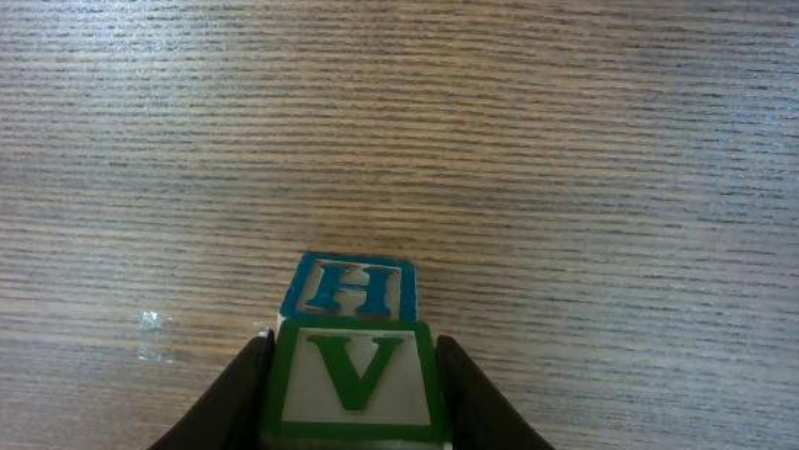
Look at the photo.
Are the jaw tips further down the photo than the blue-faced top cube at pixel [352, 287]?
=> Yes.
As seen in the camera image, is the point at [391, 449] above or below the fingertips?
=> Below.
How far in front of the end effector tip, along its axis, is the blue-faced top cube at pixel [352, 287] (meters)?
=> About 0.017 m.
